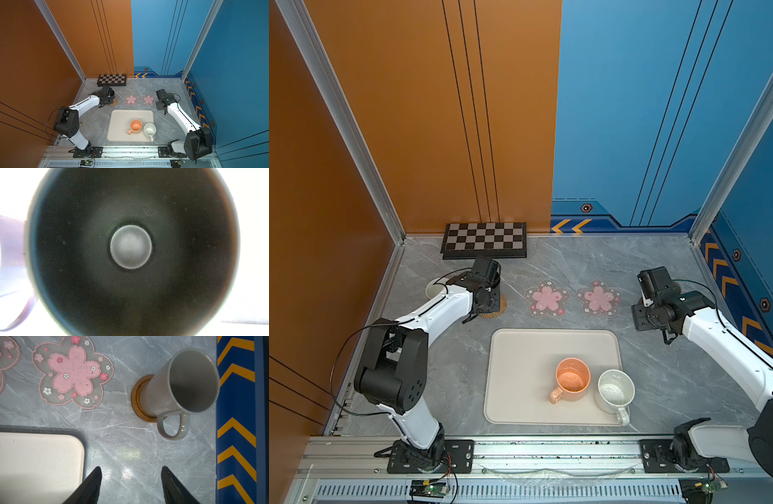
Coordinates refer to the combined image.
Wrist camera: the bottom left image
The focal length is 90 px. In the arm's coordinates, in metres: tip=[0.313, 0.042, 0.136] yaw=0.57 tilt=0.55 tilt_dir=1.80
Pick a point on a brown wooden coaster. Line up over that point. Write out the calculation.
Brown wooden coaster: pixel (136, 400)
Spot straight below the gripper: (119, 443)
Gap right in the picture ≈ 0.040 m
Gap up in the picture ≈ 0.093 m
Picture right, in the arm's axes = (cos(yaw), sin(yaw)) = (cos(0.57), sin(0.57)) = (0.842, 0.540)
Picture up, in the arm's axes = (-sin(yaw), cos(yaw)) = (-0.540, 0.842)
Move = gap right × picture right + gap up × picture up = 0.040 × (0.842, 0.540) + 0.093 × (-0.540, 0.842) = (-0.017, 0.100) m
Target = tip + move = (0.313, 0.042) + (-0.017, 0.100) = (0.296, 0.142) m
Length of the move = √((-0.017)² + 0.100²) = 0.101 m
Already lined up (within 0.02 m)? 0.101 ≥ 0.02, so no
